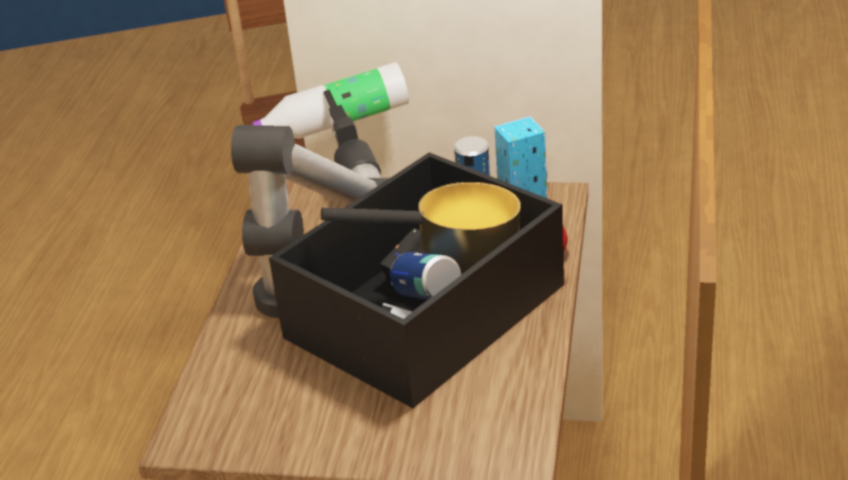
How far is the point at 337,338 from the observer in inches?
86.84

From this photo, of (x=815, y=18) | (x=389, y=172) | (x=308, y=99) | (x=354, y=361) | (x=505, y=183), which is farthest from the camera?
(x=815, y=18)

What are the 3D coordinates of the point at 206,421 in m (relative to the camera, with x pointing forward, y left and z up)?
(2.167, 0.346, -0.289)

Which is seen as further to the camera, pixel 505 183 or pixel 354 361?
pixel 505 183

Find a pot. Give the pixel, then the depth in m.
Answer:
[451,212], 2.375 m

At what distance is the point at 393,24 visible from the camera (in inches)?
111.45

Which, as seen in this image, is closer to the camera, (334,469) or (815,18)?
(334,469)

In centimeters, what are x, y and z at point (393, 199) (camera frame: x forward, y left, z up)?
(241.3, 5.4, 7.2)

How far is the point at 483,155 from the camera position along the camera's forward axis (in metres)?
2.553

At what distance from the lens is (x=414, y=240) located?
2392 mm

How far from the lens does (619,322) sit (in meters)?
3.686

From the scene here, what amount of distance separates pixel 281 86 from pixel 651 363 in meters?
1.996

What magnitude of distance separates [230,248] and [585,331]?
1.336m

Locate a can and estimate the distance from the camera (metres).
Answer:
[422, 274], 2.173 metres

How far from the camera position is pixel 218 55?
17.029ft

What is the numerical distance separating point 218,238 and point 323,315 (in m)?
2.027

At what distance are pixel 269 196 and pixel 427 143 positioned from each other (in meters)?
0.781

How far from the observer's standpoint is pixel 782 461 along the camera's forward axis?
321.4 centimetres

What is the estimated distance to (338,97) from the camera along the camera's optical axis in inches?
106.32
